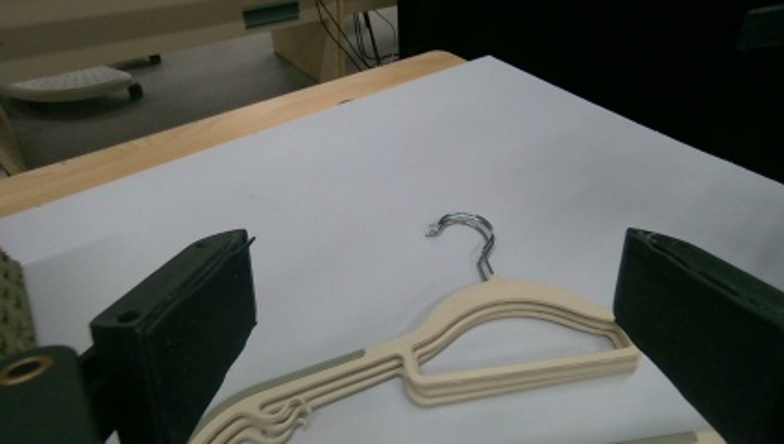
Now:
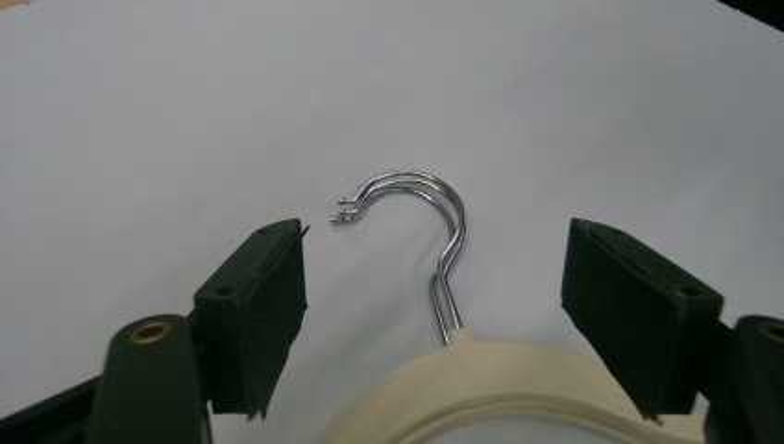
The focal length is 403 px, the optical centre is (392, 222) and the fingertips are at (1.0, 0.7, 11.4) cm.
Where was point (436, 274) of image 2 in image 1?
[480, 258]
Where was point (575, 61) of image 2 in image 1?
[556, 159]
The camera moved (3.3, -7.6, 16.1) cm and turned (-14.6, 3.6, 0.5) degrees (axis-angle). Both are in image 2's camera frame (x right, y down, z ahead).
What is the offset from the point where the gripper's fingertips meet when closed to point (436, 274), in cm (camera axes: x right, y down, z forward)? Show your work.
Same point in image 1: (480, 258)
Lens distortion: small
Corrected for the turn = (480, 258) rotated by (14.6, -3.6, -0.5) degrees = (454, 154)
Shift in y = 154 − 274 = -120 px
Pixels from centre = 154 − 222 = -68 px
Depth = (focal length × move down − pixels from centre × move ahead) ÷ shift = (403 × (-7.6) − (-68) × 16.1) ÷ (-120) = (-3062.8 − (-1094.8)) ÷ (-120) = -1968 ÷ (-120) = 16.4 cm
Right of the camera = (x − centre x) × depth ÷ focal length = (436 − 392) × 16.4 ÷ 403 = 1.8 cm
Down from the camera = (y − centre y) × depth ÷ focal length = (274 − 222) × 16.4 ÷ 403 = 2.1 cm
Offset = (right, down, depth) − fingertips = (1.8, 2.1, 16.4) − (1.0, 0.7, 11.4) = (0.8, 1.4, 5.0) cm
Is that point where the fingertips would close? no
